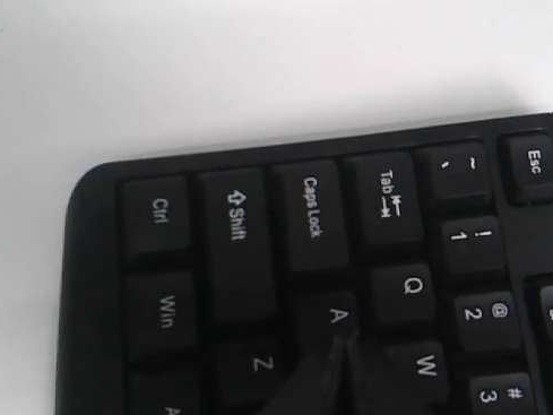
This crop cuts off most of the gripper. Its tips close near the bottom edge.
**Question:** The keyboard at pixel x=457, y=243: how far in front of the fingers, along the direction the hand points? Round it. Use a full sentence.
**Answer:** Ignoring sideways offset, the keyboard at pixel x=457, y=243 is ahead of the fingertips along the gripper's axis by 3 cm.

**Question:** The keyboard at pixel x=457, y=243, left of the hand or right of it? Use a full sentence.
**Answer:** For alignment with the keyboard at pixel x=457, y=243, the direction of travel is right.

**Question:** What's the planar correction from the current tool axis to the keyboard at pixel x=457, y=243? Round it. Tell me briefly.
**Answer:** Shift 3 cm to the right and 3 cm up.

